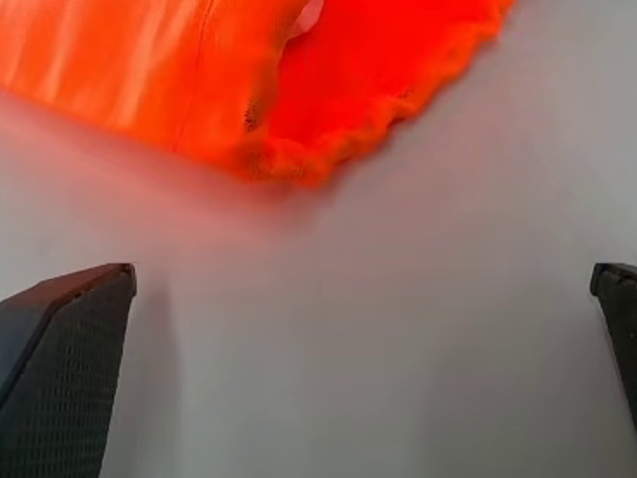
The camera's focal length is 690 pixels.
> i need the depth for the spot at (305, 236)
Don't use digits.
Twelve centimetres
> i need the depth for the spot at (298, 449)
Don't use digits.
Ten centimetres
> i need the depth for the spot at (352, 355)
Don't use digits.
Ten centimetres
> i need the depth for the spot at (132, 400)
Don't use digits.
Ten centimetres
